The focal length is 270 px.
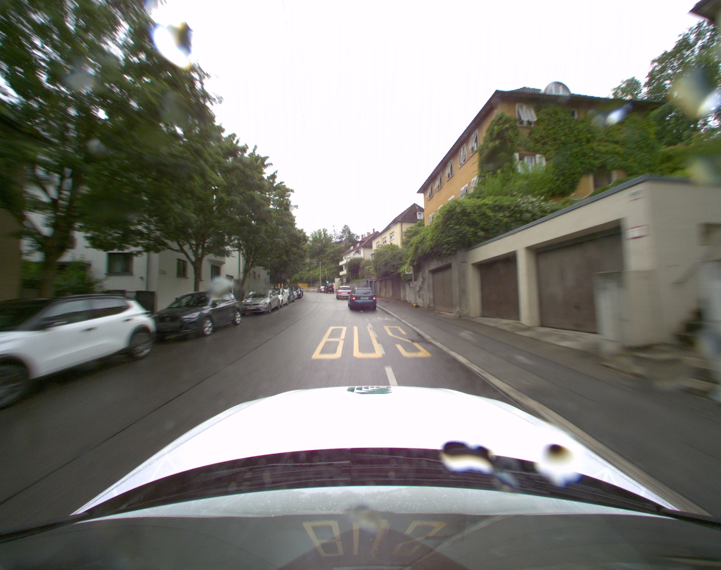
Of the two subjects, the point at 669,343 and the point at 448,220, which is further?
the point at 448,220

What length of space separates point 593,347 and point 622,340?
2.34ft

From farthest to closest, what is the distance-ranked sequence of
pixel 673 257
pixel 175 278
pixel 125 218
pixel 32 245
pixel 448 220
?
1. pixel 175 278
2. pixel 448 220
3. pixel 125 218
4. pixel 32 245
5. pixel 673 257

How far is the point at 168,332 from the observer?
28.0 ft

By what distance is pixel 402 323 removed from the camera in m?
11.1

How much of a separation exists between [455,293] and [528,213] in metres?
4.45

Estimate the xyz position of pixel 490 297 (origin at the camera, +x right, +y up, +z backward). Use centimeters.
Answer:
(483, -52, -1040)

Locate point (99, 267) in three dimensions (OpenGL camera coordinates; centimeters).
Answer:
(-1517, 87, -1538)

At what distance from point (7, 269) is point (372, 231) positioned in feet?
210

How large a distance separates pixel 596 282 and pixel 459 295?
22.5ft

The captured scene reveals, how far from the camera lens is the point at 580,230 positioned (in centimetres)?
619

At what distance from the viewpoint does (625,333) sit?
180 inches

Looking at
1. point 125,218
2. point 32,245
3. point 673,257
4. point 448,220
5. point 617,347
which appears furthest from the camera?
point 448,220

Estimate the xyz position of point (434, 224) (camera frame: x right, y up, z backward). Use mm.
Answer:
(3366, 2839, -13090)

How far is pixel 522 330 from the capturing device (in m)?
7.61

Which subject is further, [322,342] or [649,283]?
[322,342]

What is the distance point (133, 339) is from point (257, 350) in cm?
275

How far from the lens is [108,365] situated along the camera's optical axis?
5966 millimetres

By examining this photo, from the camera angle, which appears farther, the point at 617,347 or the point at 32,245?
the point at 32,245

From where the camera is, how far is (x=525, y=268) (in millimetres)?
8013

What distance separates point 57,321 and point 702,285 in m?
9.50

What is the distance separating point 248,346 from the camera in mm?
6970

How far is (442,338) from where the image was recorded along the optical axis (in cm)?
741
